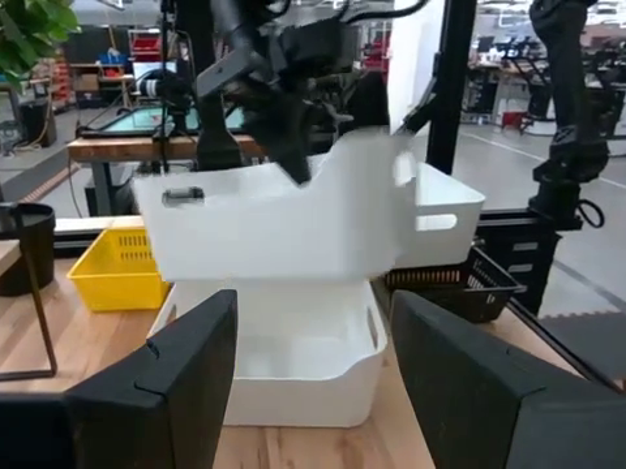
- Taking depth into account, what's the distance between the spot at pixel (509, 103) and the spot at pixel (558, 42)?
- 4660 mm
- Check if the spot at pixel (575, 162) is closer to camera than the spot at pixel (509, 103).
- yep
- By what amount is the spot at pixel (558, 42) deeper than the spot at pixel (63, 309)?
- 160 mm
